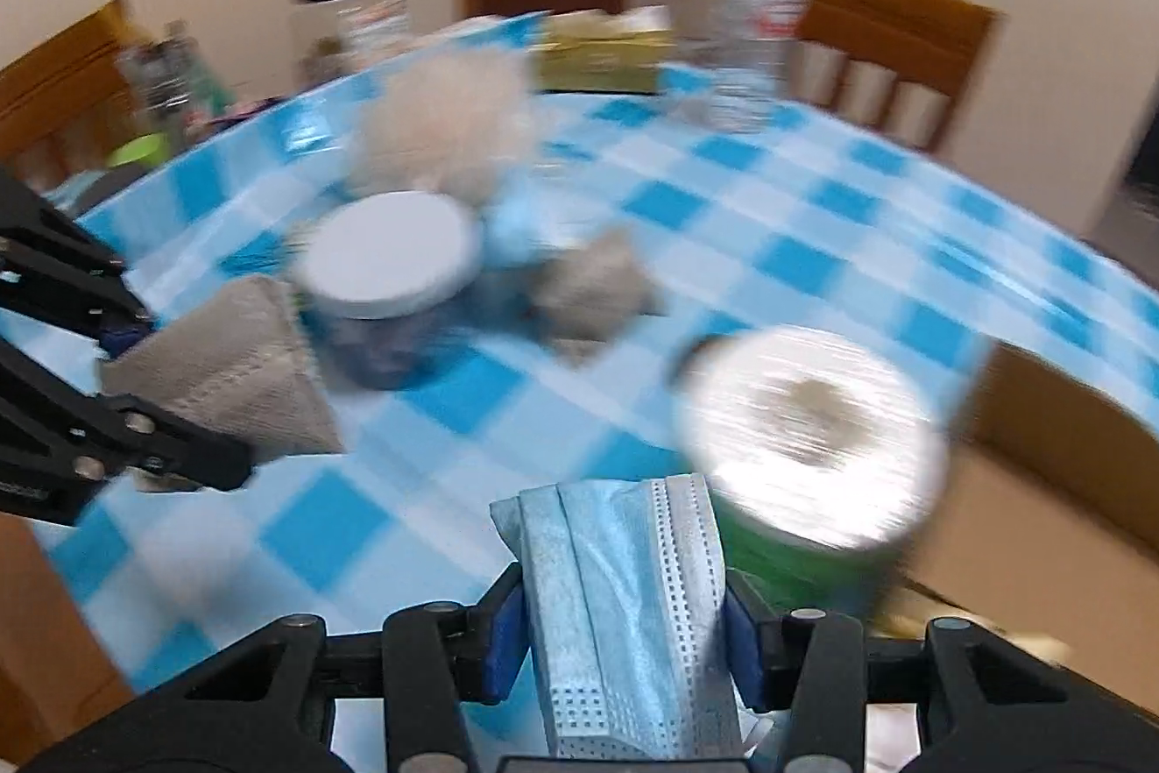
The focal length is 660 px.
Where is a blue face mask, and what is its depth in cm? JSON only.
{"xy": [625, 602], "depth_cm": 11.7}
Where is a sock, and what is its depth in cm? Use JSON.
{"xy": [230, 374], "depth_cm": 16.6}
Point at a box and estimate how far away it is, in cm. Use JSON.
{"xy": [1115, 532], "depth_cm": 31.9}
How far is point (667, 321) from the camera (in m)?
0.407
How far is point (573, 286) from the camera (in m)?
0.369
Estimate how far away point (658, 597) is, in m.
0.117
